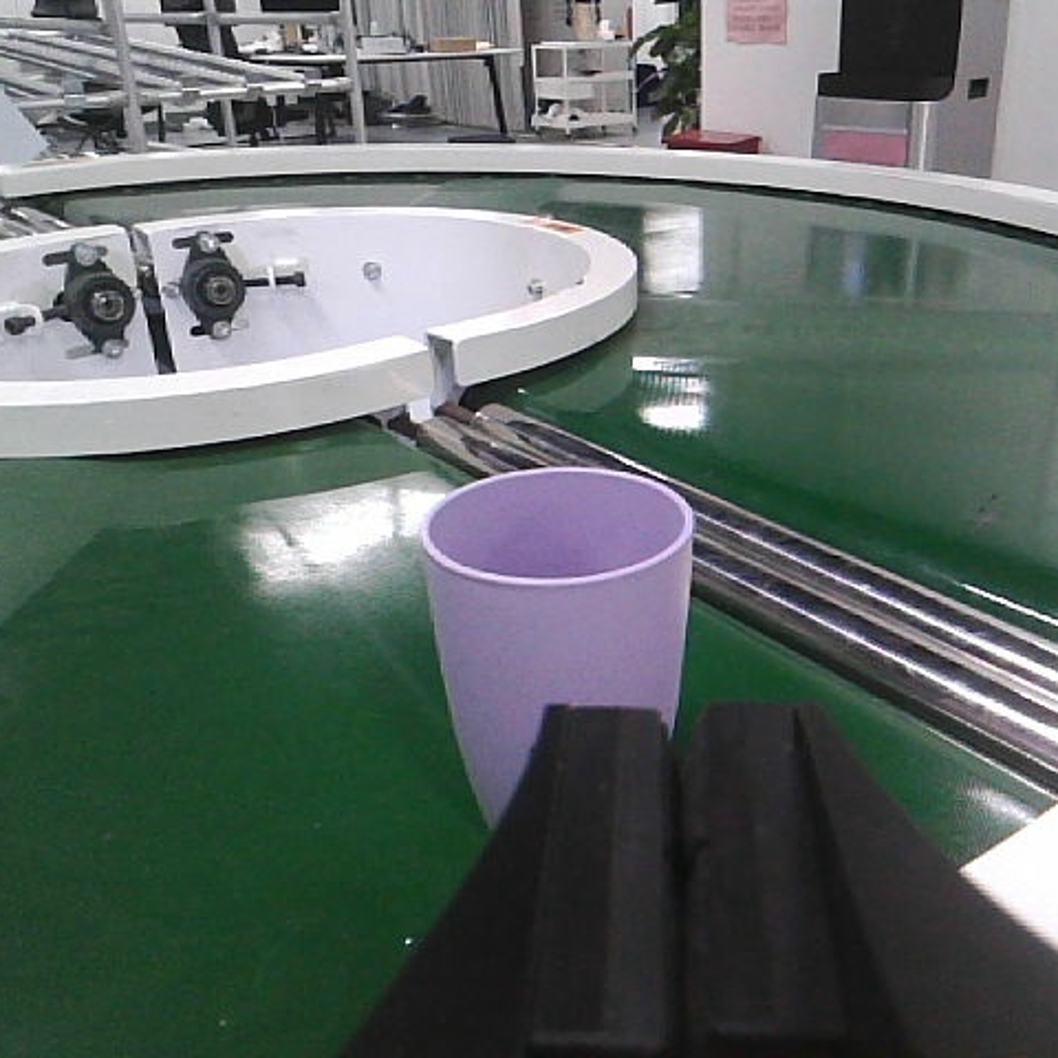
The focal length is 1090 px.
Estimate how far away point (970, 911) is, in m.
0.082
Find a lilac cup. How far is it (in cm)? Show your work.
Location: (554, 618)
Opposite edges: (438, 660), (686, 618)
Span in the image = √((686 - 438)² + (660 - 618)²) = 252 px
True span ≈ 7.0 cm
Distance from the camera = focal length · true span / span in the image = 1090 · 7.0 / 252 = 30.3 cm
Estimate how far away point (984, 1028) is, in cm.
6.9
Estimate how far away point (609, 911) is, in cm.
8.5
